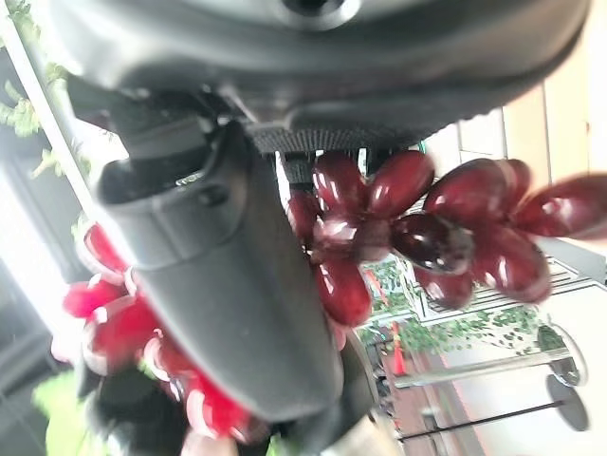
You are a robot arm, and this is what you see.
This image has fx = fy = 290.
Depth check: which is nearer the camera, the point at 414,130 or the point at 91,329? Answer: The point at 414,130.
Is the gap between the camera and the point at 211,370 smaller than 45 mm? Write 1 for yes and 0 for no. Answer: 0
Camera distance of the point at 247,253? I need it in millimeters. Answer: Approximately 59 mm.
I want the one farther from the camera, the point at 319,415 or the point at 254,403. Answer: The point at 319,415.
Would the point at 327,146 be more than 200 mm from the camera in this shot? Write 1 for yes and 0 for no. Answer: 0
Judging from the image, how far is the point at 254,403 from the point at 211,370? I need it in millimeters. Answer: Approximately 18 mm.
